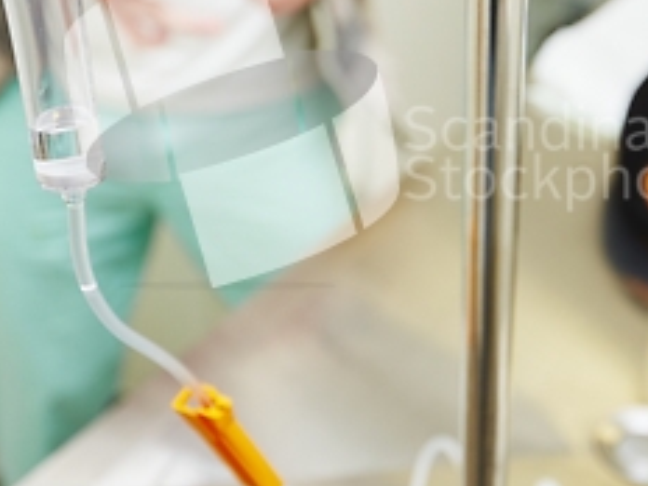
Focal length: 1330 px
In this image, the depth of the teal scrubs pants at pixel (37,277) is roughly 1.114 m.
